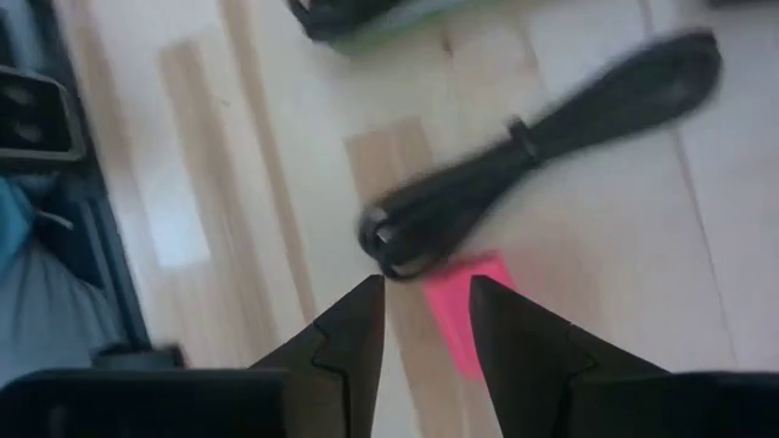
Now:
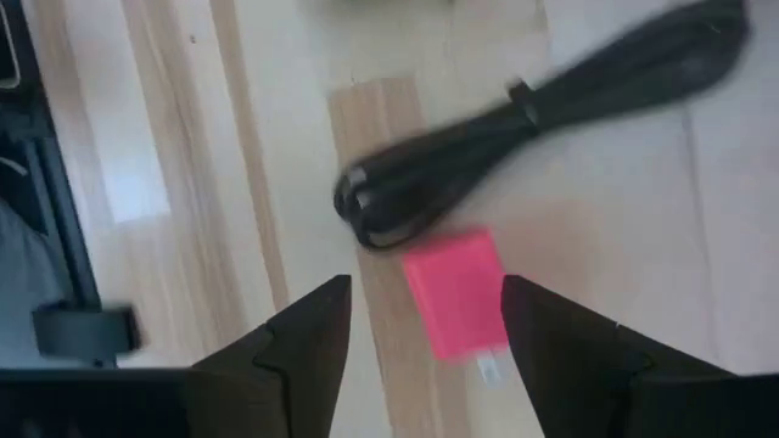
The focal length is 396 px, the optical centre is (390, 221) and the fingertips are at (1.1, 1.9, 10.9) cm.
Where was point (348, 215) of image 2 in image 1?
[373, 252]
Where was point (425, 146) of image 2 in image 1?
[437, 183]
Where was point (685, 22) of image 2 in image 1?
[662, 59]
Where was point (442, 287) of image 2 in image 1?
[462, 309]
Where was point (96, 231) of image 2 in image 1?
[145, 279]
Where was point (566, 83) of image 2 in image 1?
[559, 118]
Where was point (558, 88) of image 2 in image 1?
[551, 124]
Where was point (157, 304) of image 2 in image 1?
[202, 341]
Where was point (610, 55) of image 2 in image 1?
[595, 92]
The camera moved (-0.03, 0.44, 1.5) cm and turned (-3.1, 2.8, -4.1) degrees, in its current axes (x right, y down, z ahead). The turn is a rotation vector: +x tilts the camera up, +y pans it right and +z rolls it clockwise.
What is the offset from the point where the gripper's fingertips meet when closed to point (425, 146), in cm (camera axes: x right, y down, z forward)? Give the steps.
Match in image 1: (437, 183)
Lens distortion: small
With the camera's turn undone = (437, 183) rotated by (3.1, -2.8, 4.1) degrees = (421, 164)
Parallax in y = 164 - 146 = 18 px
Pixels from centre = 164 - 221 = -57 px
Depth = (focal length · move down - pixels from centre · move ahead) / parallax = (396 · 0.44 - (-57) · 1.5) / 18 = (174.24 - (-85.5)) / 18 = 259.74 / 18 = 14.4 cm
Right of the camera = (x - centre x) · depth / focal length = (425 - 390) · 14.4 / 396 = 1.3 cm
Down from the camera = (y - centre y) · depth / focal length = (146 - 221) · 14.4 / 396 = -2.7 cm
Offset = (right, down, depth) - fingertips = (1.3, -2.7, 14.4) - (1.1, 1.9, 10.9) = (0.2, -4.6, 3.5) cm
Between the fingers? no
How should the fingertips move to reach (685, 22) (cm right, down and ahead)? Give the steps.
Match in image 1: (662, 59)
Lens distortion: small
With the camera's turn undone = (662, 59) rotated by (3.1, -2.8, 4.1) degrees = (651, 58)
Parallax in y = 58 - 22 = 36 px
Pixels from centre = 58 - 221 = -163 px
Depth = (focal length · move down - pixels from centre · move ahead) / parallax = (396 · 0.44 - (-163) · 1.5) / 36 = (174.24 - (-244.5)) / 36 = 418.74 / 36 = 11.6 cm
Right of the camera ≈ 8.8 cm
Down from the camera ≈ -5.9 cm
Offset = (right, down, depth) - fingertips = (8.8, -5.9, 11.6) - (1.1, 1.9, 10.9) = (7.7, -7.8, 0.7) cm
Between the fingers? no
